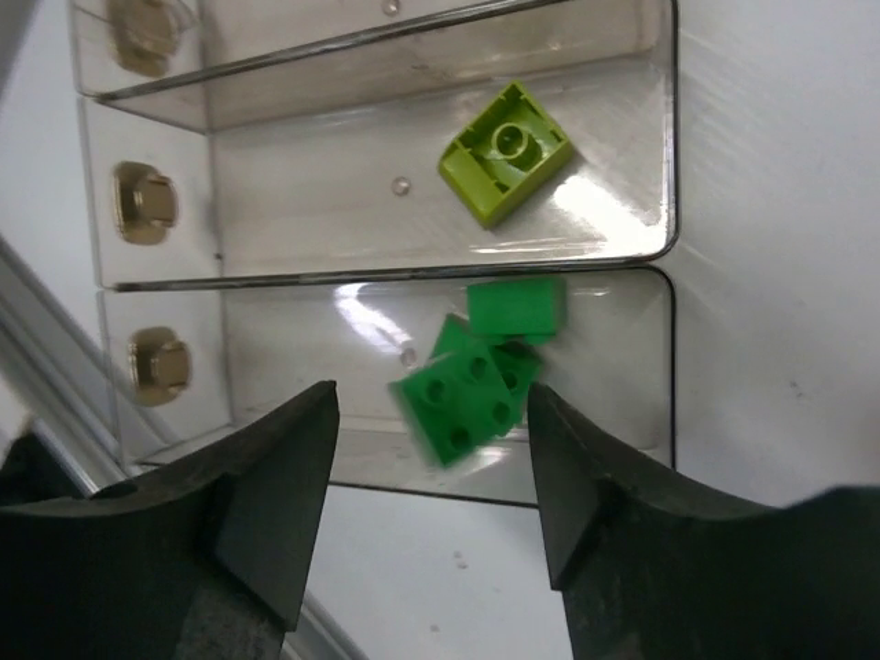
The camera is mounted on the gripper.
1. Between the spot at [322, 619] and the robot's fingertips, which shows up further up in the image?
The robot's fingertips.
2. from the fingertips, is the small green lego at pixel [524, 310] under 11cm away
Yep.
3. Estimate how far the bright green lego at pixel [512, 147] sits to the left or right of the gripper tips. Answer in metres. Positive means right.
0.028
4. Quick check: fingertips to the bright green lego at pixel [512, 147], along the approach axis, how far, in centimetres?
10.1
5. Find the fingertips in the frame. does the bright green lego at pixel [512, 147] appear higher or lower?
Higher.
